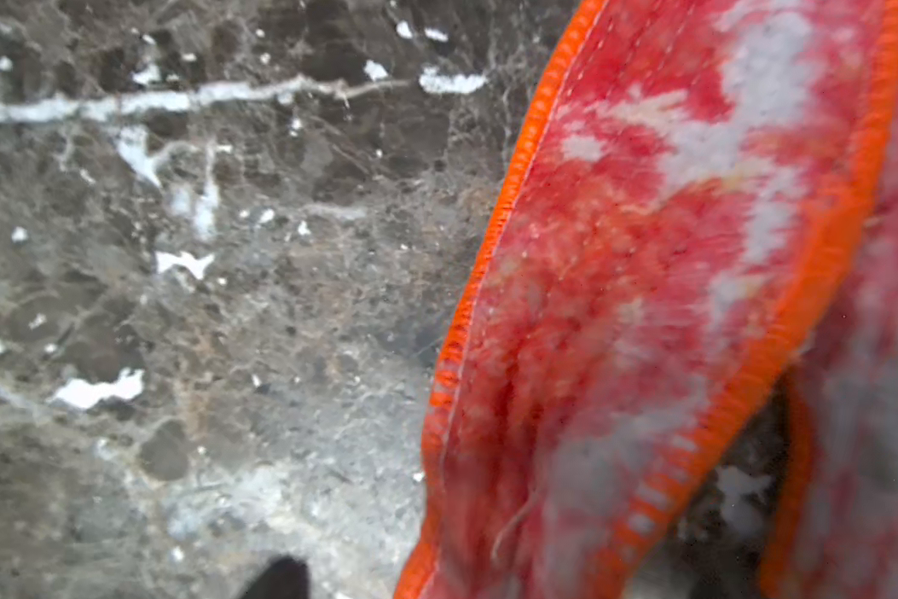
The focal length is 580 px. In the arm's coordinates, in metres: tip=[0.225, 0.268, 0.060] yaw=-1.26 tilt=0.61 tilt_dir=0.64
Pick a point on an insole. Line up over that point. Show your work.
Insole: pixel (699, 153)
Spot straight below the gripper: (516, 544)
Gap right in the picture ~ 0.036 m
Gap up in the picture ~ 0.072 m
Picture right, in the arm's axes = (cos(yaw), sin(yaw)) = (cos(-1.26), sin(-1.26)) = (0.306, -0.952)
Picture up, in the arm's axes = (-sin(yaw), cos(yaw)) = (0.952, 0.306)
Move = gap right * picture right + gap up * picture up = 0.036 * (0.306, -0.952) + 0.072 * (0.952, 0.306) = (0.080, -0.012) m
New position = tip + move = (0.225, 0.268) + (0.080, -0.012) = (0.305, 0.256) m
Distance to move = sqrt(0.080**2 + (-0.012)**2) = 0.081 m
Lined up before moving (within 0.02 m)? 0.081 >= 0.02, so no
